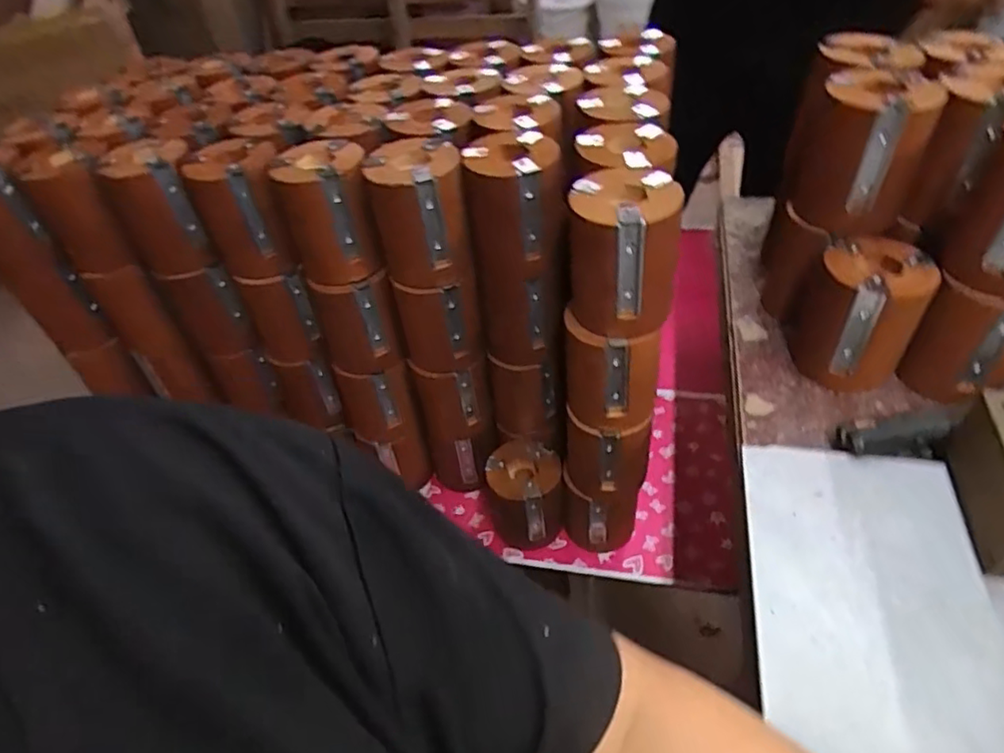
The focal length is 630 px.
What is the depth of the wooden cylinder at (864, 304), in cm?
50.9
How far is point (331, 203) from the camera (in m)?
0.520
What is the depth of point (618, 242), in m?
0.435
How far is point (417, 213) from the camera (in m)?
0.505
